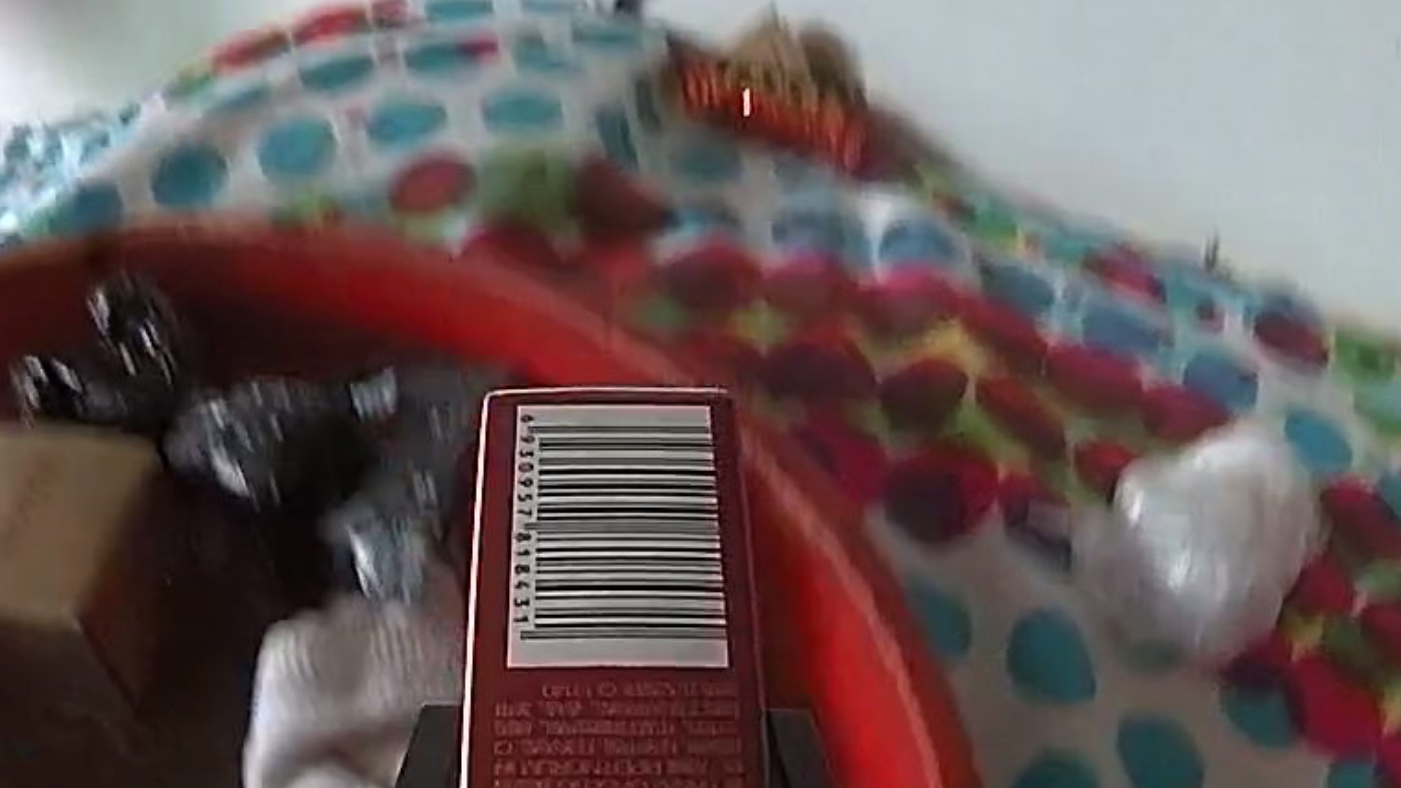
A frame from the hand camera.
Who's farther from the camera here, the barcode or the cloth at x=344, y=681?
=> cloth
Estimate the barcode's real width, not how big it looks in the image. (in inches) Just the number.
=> 0.8
